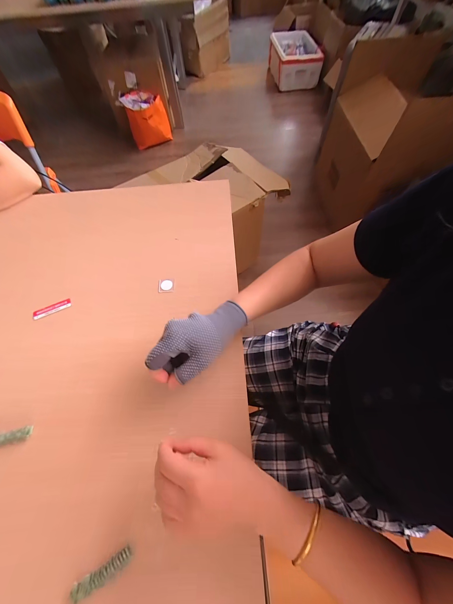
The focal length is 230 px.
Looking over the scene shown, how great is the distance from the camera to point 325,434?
40.6 centimetres

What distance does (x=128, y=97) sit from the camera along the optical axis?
1.666 m

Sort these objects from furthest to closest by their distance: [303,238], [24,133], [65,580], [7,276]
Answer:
1. [303,238]
2. [24,133]
3. [7,276]
4. [65,580]

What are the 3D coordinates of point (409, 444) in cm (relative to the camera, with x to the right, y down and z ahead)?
(27.3, 21.3, 34.7)

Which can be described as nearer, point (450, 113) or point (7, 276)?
point (7, 276)

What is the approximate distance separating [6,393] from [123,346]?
7.79 inches

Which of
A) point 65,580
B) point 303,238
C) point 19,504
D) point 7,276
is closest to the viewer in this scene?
point 65,580

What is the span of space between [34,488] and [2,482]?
0.046m

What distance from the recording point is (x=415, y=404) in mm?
364

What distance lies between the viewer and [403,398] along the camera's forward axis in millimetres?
375

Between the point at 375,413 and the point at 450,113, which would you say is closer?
the point at 375,413

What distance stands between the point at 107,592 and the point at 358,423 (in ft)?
1.328

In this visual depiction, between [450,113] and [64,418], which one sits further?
[450,113]

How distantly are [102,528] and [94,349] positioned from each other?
244 millimetres

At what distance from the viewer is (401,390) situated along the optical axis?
379 millimetres

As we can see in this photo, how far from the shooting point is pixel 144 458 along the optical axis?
0.328 meters

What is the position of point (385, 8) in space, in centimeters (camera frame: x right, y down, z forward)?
(101.9, -188.4, 149.0)

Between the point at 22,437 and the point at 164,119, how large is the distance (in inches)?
85.75

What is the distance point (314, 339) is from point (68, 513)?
0.484 metres

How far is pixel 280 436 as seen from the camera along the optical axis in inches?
19.06

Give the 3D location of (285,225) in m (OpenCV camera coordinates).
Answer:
(0.357, -0.461, 1.409)

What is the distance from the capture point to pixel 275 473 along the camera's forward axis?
17.54 inches

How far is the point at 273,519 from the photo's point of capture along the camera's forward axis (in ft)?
0.794
